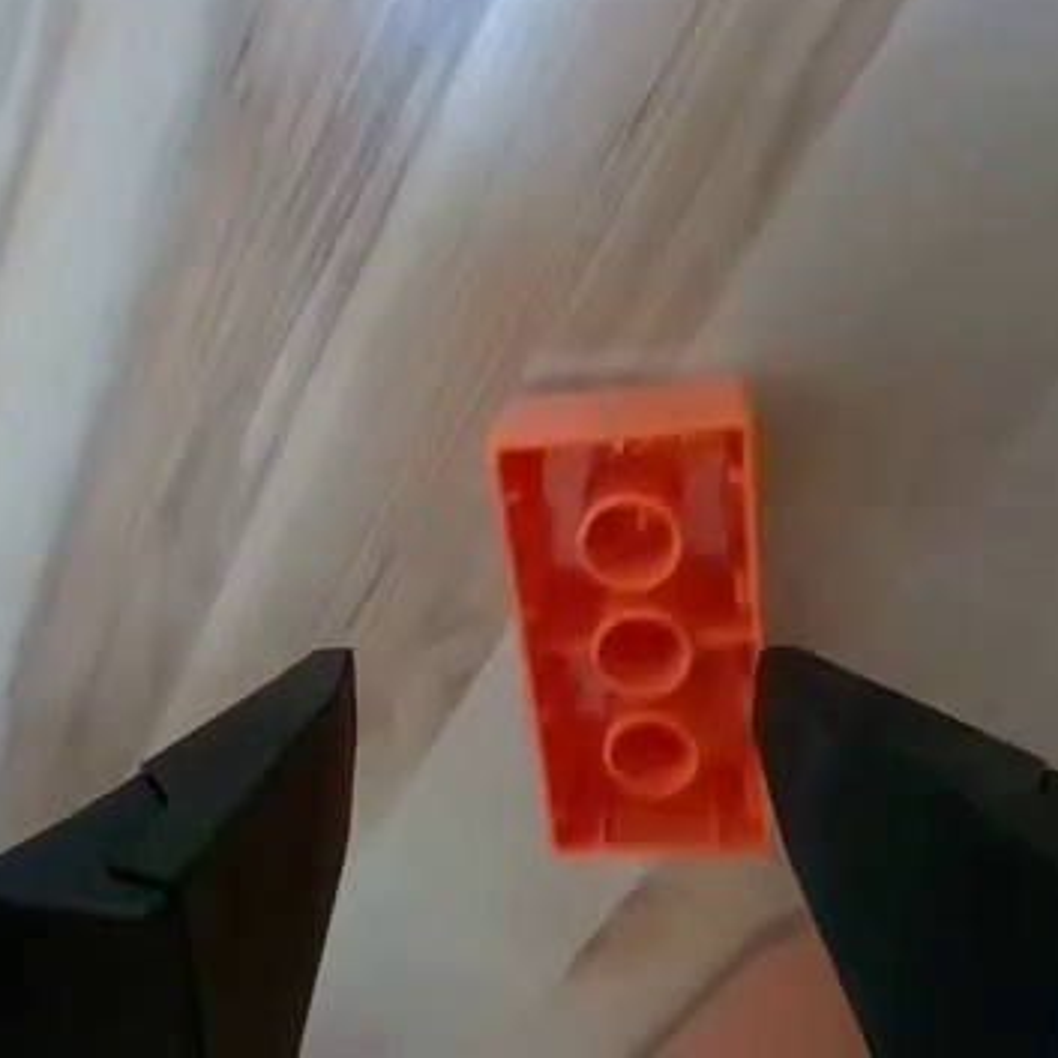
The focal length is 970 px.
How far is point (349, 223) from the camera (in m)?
0.133
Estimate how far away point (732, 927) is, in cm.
17.3
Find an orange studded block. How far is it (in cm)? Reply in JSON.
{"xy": [624, 460], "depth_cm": 11.8}
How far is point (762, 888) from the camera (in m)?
0.168
